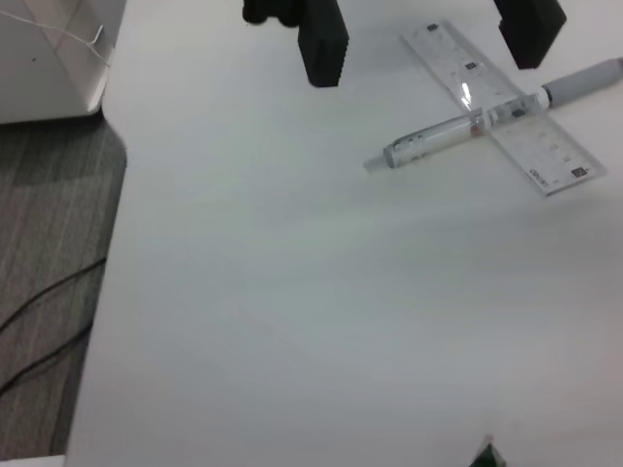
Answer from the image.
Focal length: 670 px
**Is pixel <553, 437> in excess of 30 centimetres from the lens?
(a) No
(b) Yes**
(a) No

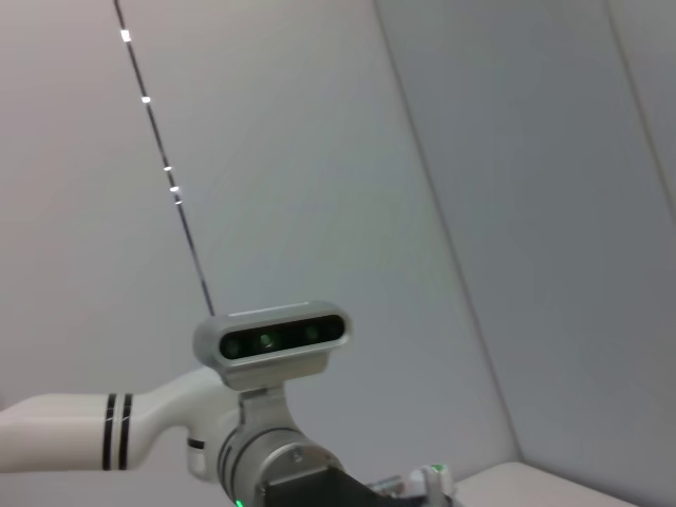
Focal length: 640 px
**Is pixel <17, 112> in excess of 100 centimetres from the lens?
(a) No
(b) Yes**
(a) No

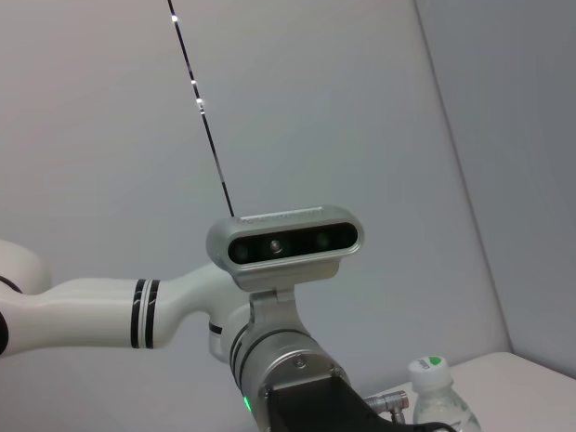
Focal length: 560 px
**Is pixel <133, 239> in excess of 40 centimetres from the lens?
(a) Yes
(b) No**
(a) Yes

